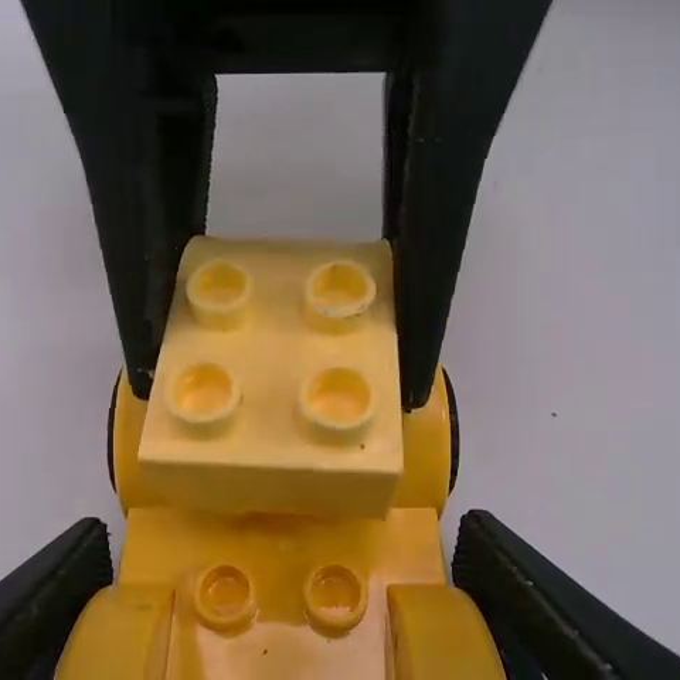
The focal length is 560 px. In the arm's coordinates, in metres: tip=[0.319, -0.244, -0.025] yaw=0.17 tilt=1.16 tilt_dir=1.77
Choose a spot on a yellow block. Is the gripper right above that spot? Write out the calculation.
Yellow block: at (442, 641)
Spot straight below the gripper: (282, 546)
Error right in the picture ≈ 0.021 m
Error up in the picture ≈ -0.019 m
Picture right, in the arm's axes = (cos(yaw), sin(yaw)) = (cos(0.17), sin(0.17)) = (0.986, 0.169)
Picture up, in the arm's axes = (-sin(yaw), cos(yaw)) = (-0.169, 0.986)
Move = error right × picture right + error up × picture up = 0.021 × (0.986, 0.169) + (-0.019) × (-0.169, 0.986) = (0.024, -0.015) m
Goal = tip + move = (0.319, -0.244) + (0.024, -0.015) = (0.343, -0.259) m
Distance to move = √(0.024² + (-0.015)²) = 0.028 m
Lined up (within 0.02 m)? 0.028 ≥ 0.02, so no
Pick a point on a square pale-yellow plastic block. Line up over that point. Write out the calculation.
Square pale-yellow plastic block: at (272, 417)
Spot straight below the gripper: (282, 546)
Error right in the picture ≈ 0.001 m
Error up in the picture ≈ 0.006 m
Picture right, in the arm's axes = (cos(yaw), sin(yaw)) = (cos(0.17), sin(0.17)) = (0.986, 0.169)
Picture up, in the arm's axes = (-sin(yaw), cos(yaw)) = (-0.169, 0.986)
Move = error right × picture right + error up × picture up = 0.001 × (0.986, 0.169) + 0.006 × (-0.169, 0.986) = (0.000, 0.006) m
Goal = tip + move = (0.319, -0.244) + (0.000, 0.006) = (0.319, -0.238) m
Distance to move = √(0.000² + 0.006²) = 0.006 m
Lined up already (within 0.02 m)? 0.006 < 0.02, so yes
